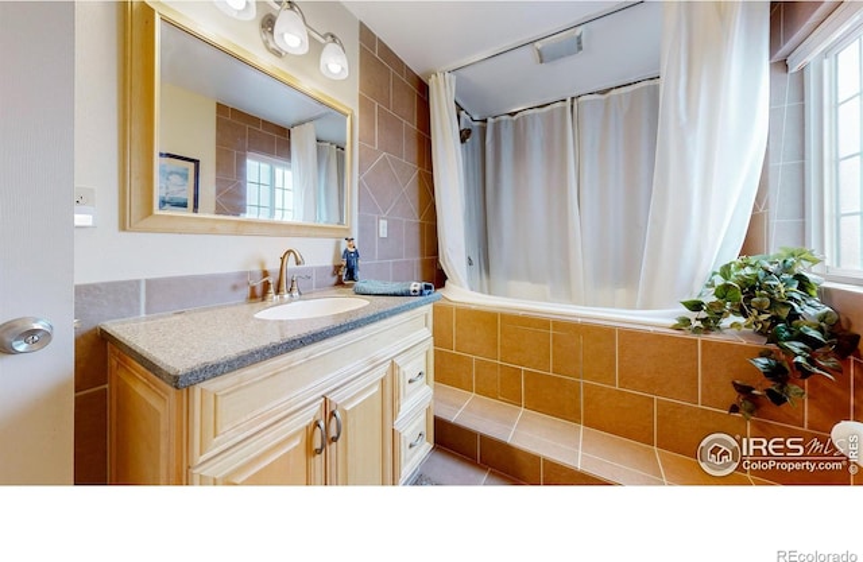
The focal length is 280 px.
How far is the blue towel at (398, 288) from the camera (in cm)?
112.1
